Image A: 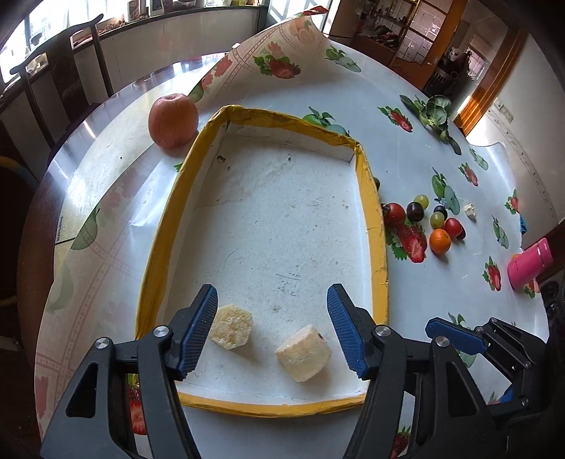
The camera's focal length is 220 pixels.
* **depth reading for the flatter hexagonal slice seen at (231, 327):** 13.5 cm
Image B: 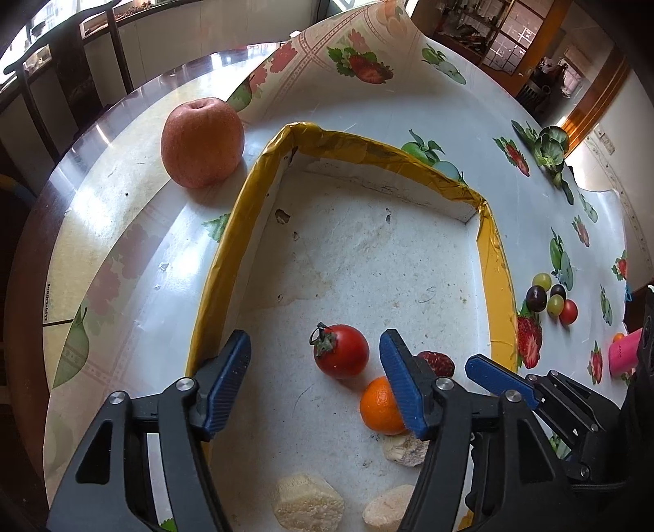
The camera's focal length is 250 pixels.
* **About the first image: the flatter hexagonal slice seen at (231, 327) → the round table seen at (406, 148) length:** 38.9 cm
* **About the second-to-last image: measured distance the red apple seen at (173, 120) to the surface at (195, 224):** 13.1 cm
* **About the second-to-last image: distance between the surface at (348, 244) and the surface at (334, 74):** 35.7 cm
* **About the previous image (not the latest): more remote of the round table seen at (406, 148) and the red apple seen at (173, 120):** the round table
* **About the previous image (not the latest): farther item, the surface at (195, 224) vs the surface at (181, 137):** the surface at (181, 137)
